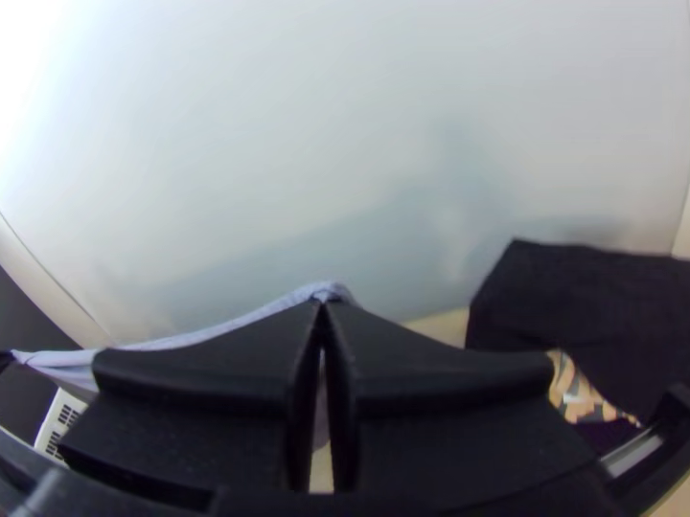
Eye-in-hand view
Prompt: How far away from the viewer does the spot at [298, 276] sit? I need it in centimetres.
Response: 65 centimeters

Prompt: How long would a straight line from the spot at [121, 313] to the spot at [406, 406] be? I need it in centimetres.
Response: 111 centimeters

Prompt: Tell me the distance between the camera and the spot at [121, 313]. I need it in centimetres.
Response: 87 centimeters

